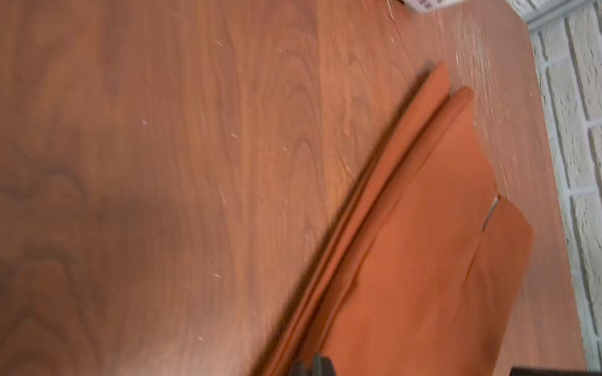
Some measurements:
Of the spot at pixel [438, 218] and the spot at pixel [122, 208], the one farther from the camera is the spot at pixel [438, 218].
The vector from the spot at pixel [122, 208] to the spot at pixel [481, 334] has a length of 337 mm.
Comparing how far the spot at pixel [481, 334] and the spot at pixel [187, 27] are from the camera, the nearer is the spot at pixel [187, 27].
The depth at the spot at pixel [299, 242] is 196 mm.
In camera coordinates, the spot at pixel [270, 215] has a depth of 188 mm.
The camera sees the spot at pixel [143, 261] at a depth of 145 mm.
